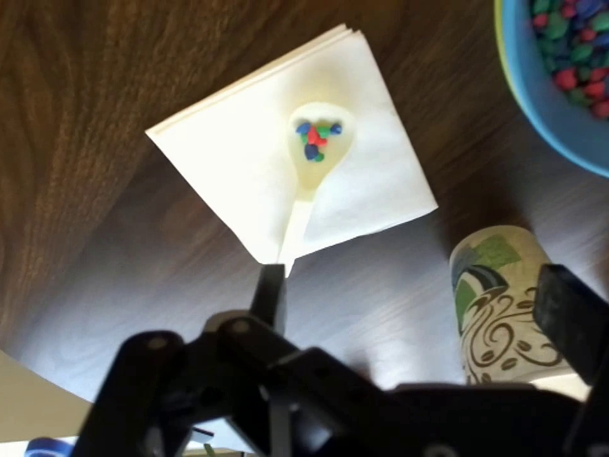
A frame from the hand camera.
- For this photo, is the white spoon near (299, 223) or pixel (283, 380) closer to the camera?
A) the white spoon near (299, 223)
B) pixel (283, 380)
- B
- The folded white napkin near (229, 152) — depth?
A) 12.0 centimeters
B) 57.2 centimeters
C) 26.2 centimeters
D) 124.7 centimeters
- C
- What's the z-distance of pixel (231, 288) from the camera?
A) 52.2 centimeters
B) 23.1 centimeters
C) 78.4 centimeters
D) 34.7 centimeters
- D
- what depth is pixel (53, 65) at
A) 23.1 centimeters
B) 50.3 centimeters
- A
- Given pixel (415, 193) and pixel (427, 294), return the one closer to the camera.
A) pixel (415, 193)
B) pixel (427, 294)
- A
